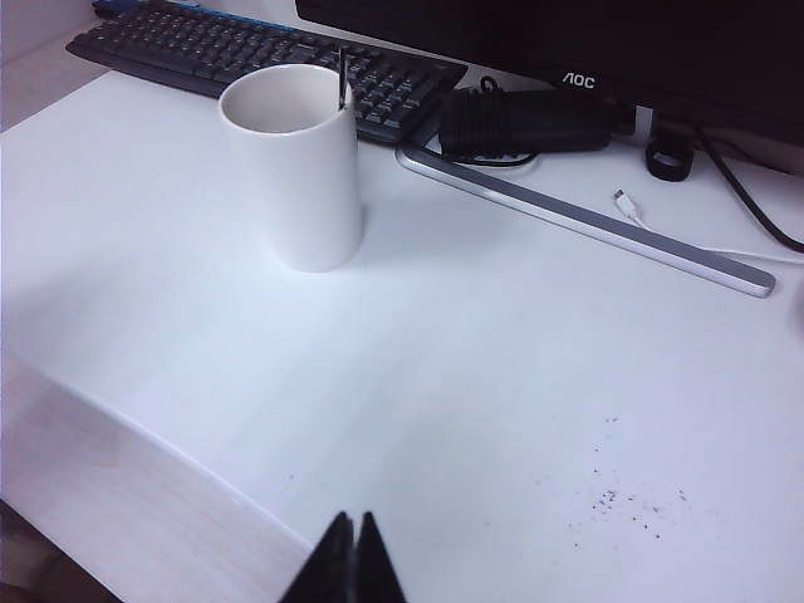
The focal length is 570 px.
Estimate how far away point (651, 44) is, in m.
0.375
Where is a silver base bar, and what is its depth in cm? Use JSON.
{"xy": [591, 226], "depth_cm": 44.0}
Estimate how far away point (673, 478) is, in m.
0.317
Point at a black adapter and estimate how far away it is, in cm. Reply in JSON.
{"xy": [528, 119], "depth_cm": 49.9}
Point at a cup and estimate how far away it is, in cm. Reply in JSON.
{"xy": [302, 170], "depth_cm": 35.7}
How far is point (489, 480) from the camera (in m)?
0.319
